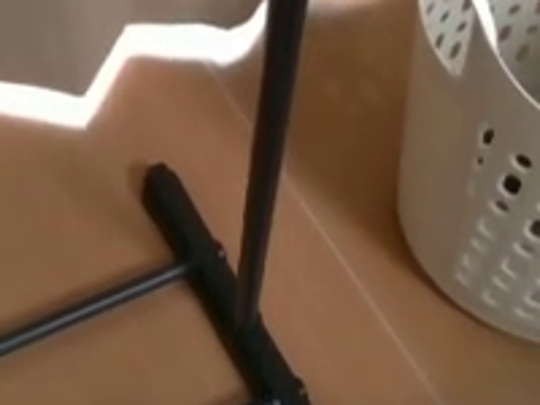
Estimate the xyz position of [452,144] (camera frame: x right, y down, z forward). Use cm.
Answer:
(14.6, -4.7, 73.2)

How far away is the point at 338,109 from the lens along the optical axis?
1.058 metres

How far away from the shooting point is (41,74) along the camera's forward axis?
38.74 inches

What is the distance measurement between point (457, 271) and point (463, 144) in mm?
176

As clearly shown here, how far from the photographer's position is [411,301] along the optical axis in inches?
36.10

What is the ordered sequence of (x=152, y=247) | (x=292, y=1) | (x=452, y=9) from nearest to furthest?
(x=292, y=1) < (x=452, y=9) < (x=152, y=247)

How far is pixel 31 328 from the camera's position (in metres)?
0.841

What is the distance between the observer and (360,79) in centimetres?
108.7

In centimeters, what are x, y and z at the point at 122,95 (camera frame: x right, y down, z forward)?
(-17.6, -12.7, 104.2)

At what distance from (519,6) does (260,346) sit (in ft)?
1.451

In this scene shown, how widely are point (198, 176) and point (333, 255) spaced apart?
0.573 feet

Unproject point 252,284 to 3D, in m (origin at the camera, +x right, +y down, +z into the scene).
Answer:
(-0.017, 0.072, 0.771)

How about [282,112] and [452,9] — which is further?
[452,9]

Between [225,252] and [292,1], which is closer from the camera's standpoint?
[292,1]

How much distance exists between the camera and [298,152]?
1.014 m

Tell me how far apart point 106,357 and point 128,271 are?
0.099 m

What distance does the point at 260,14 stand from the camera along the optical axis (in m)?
1.056

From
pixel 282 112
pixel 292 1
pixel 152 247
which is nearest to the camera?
pixel 292 1

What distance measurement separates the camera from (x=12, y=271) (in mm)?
895

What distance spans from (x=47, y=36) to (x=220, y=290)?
333 millimetres

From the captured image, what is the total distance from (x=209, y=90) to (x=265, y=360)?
1.216 feet

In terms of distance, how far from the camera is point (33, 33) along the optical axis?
93.5 centimetres
